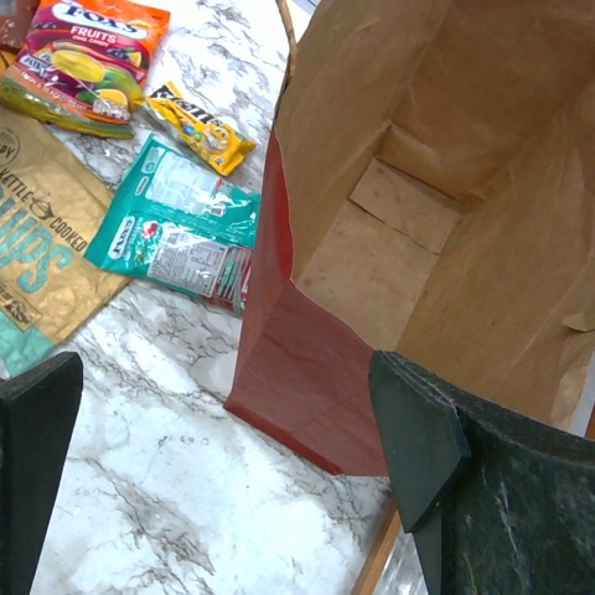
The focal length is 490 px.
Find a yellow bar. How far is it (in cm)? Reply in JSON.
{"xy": [203, 124], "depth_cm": 47.6}
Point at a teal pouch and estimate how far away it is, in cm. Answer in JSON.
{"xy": [177, 217], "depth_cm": 43.7}
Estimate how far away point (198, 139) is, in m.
0.470
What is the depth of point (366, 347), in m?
0.178
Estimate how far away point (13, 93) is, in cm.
46.0
